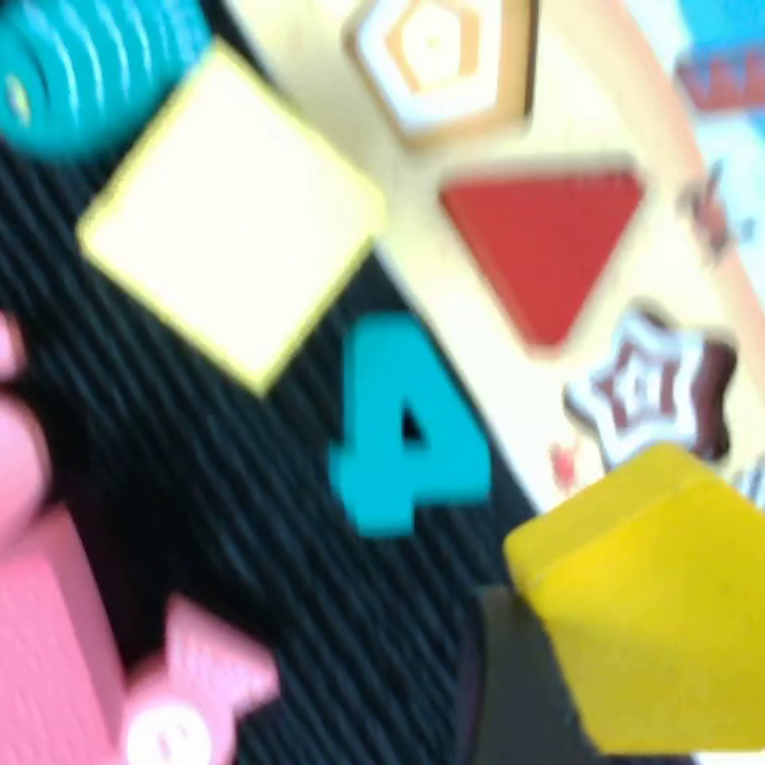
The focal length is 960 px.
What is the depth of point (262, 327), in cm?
15.6
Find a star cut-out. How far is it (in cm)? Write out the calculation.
Location: (647, 388)
Edge pixels: (570, 383), (725, 396)
Apparent size = √((725 − 570)² + (396 − 383)²) = 156 px
True size ≈ 3.0 cm
Distance = focal length × true size / apparent size = 960 × 3.0 / 156 = 18.5 cm
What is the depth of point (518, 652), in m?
0.094
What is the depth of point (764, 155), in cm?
17.8
